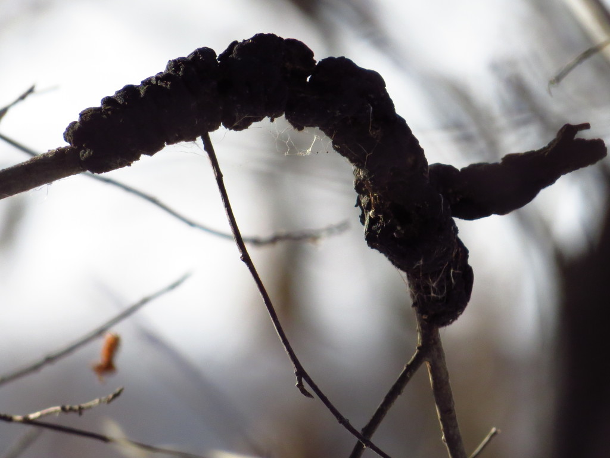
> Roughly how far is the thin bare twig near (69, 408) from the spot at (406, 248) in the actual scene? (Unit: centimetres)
11.8
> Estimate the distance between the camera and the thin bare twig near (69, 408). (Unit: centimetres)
20.2
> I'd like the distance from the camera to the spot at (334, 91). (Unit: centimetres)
16.6
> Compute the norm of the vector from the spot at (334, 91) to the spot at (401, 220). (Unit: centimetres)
4.0
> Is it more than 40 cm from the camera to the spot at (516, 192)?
No
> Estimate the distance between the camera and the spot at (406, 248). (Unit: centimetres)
17.6
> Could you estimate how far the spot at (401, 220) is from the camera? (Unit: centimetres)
17.7
